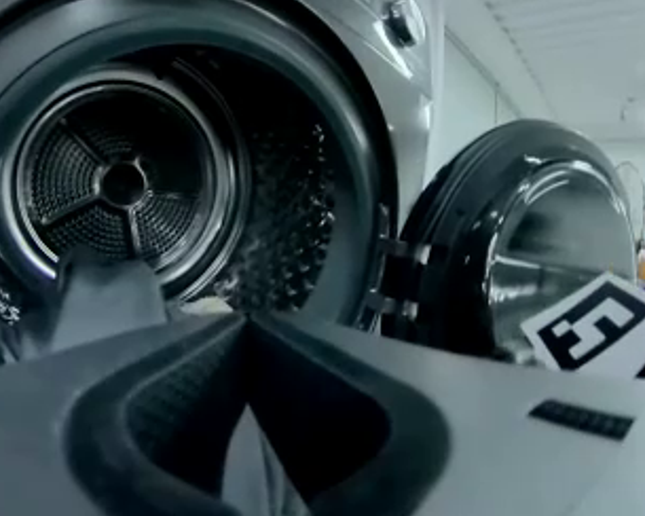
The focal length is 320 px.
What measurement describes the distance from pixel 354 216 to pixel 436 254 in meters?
0.104

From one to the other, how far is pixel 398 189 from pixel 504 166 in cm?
13.3

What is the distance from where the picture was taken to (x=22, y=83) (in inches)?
4.58

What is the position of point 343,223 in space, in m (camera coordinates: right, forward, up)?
(0.027, 0.401, 0.042)

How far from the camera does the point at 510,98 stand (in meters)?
3.455

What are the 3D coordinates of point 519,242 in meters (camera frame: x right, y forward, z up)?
(0.244, 0.391, 0.008)

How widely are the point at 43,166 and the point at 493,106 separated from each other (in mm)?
3877

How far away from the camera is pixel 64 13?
0.114 metres

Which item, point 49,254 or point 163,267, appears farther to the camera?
point 163,267

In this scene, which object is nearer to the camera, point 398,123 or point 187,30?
point 187,30

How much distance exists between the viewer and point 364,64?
0.964 ft

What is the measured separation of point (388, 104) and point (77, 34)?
1.044 feet

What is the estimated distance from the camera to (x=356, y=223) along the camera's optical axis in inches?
15.29

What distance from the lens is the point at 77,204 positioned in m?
0.512

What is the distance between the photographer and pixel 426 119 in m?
0.416

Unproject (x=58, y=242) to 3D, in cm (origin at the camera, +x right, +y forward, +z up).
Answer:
(-51.7, 50.9, -0.2)

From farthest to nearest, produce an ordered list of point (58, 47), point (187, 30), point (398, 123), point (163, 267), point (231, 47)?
point (163, 267)
point (398, 123)
point (231, 47)
point (187, 30)
point (58, 47)

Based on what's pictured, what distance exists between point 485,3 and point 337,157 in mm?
3176

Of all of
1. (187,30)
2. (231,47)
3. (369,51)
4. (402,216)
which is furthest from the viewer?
(402,216)

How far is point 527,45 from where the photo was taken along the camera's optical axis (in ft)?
9.095

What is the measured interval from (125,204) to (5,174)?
25.1 cm

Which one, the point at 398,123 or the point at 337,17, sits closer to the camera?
the point at 337,17

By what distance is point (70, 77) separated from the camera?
137 millimetres
